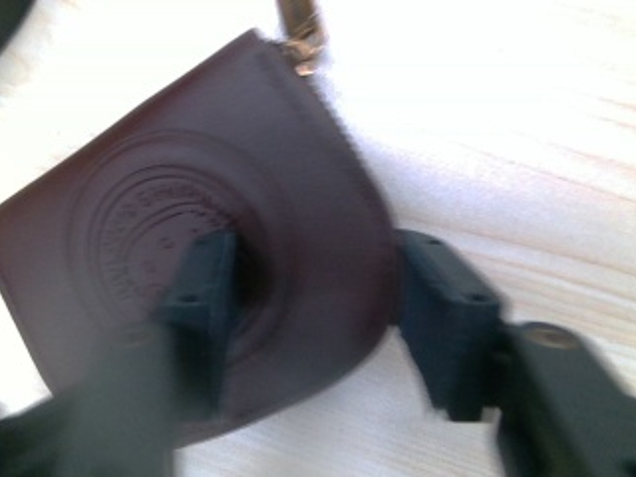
Check whether the spot at pixel (569, 414) lies at a greater depth than the brown leather pouch at (152, 235). Answer yes or no.
No
Which of these two is further from the camera: the spot at pixel (509, 410), the spot at pixel (627, 384)?
spot at pixel (627, 384)
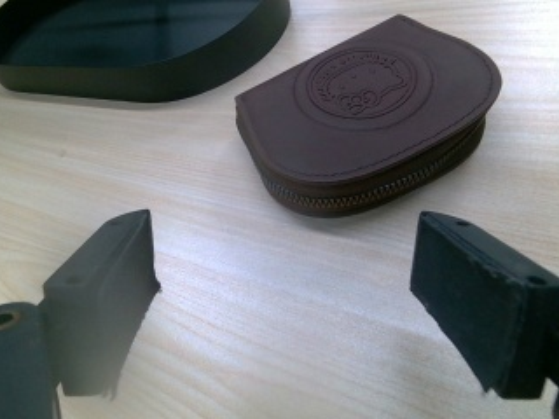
Check whether the spot at pixel (130, 72) lies at a greater depth than the pouch at (367, 105). Answer yes or no.
Yes
Which of these two is further from the camera: the spot at pixel (537, 337), the spot at pixel (215, 288)?
spot at pixel (215, 288)
